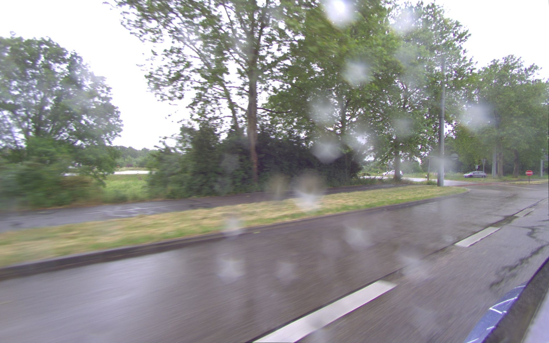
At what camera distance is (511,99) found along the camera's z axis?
125 ft

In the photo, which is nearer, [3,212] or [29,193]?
[3,212]

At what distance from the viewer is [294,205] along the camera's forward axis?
412 inches

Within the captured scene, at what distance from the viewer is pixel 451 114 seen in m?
32.4

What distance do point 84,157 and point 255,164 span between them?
88.3 feet

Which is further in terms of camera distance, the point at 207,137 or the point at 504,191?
the point at 504,191

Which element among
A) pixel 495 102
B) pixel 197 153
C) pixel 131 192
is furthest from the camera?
pixel 495 102

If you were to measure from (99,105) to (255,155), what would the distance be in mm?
28417

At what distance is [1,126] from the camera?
38.9m

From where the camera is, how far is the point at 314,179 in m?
20.8

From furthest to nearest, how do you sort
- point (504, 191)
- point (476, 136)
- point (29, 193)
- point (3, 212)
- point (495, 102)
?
1. point (476, 136)
2. point (495, 102)
3. point (504, 191)
4. point (29, 193)
5. point (3, 212)

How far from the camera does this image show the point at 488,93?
145 ft

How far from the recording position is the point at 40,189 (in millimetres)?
10151

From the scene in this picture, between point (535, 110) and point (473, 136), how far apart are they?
7537 mm

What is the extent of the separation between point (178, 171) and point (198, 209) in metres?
6.86

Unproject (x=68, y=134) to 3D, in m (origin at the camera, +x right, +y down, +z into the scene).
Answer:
(-25.89, -4.18, 36.27)

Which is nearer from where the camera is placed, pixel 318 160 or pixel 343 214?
pixel 343 214

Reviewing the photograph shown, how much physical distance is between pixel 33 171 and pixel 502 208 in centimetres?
1706

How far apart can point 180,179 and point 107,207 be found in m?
4.03

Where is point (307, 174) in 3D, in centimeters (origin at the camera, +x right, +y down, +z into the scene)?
(265, 41, 2028)

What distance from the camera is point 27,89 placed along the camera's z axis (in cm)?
3821

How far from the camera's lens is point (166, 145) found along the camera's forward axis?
1954 centimetres

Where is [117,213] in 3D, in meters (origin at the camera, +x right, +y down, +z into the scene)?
(-4.80, 1.36, 8.88)
